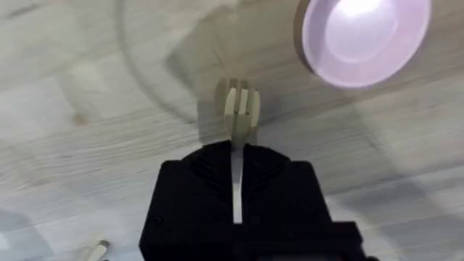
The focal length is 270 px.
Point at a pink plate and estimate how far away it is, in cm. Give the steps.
Pixel: (364, 38)
Edges: (301, 43), (420, 43)
Apparent size = 420 - 301 = 119 px
Physical size: about 7.9 cm
Depth = focal length * physical size / apparent size = 270 * 7.9 / 119 = 17.9 cm
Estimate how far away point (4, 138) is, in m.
0.233
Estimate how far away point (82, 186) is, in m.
0.257
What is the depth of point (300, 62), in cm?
19.4
